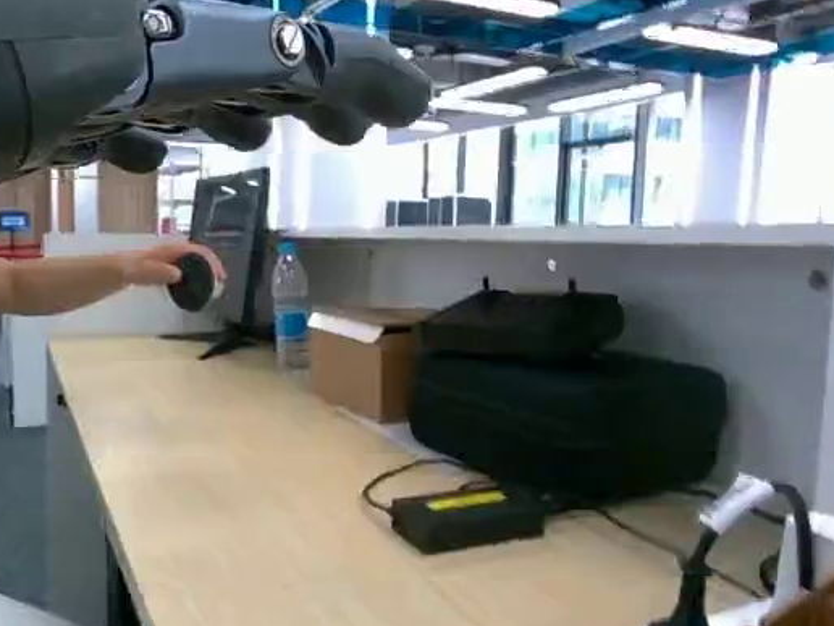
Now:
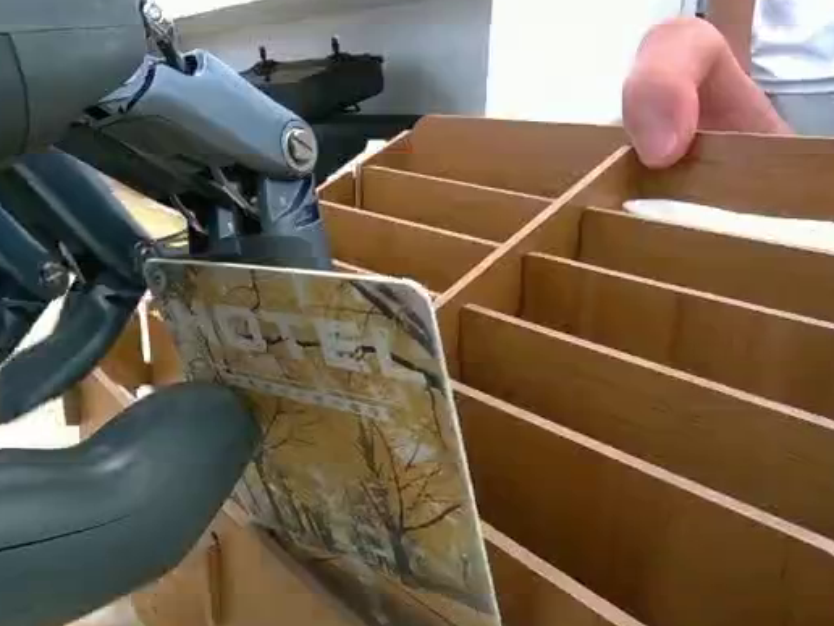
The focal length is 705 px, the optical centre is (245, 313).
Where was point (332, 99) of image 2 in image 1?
[575, 344]
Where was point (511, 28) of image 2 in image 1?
out of view
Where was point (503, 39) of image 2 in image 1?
out of view
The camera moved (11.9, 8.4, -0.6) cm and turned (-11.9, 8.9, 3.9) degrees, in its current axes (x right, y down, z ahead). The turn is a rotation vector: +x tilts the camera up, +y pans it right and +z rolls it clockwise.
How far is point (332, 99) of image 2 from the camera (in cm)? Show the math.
In image 1: (575, 344)
Lens distortion: small
Without the rotation = (575, 344) rotated by (11.9, -8.9, -3.9) degrees = (450, 181)
Shift in x = 450 − 332 = 118 px
Pixels from centre = 450 − 245 = 205 px
Depth = (focal length × move right − pixels from centre × move ahead) ÷ shift = (705 × 11.9 − 205 × (-0.6)) ÷ 118 = (8389.5 − (-123)) ÷ 118 = 8512.5 ÷ 118 = 72.1 cm
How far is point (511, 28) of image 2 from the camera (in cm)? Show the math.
In image 1: out of view, so can't triangulate
Depth by eye ≈ 46.7 cm
